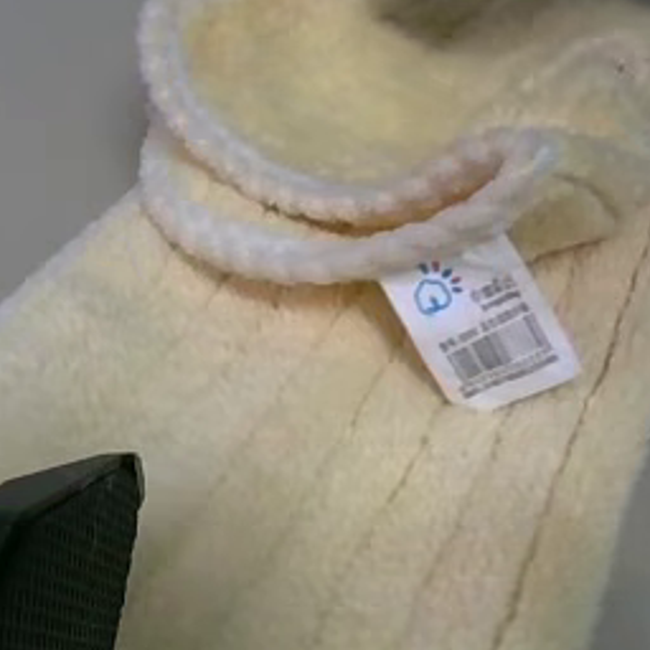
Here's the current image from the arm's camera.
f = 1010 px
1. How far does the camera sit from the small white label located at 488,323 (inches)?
7
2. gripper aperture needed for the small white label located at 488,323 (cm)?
2
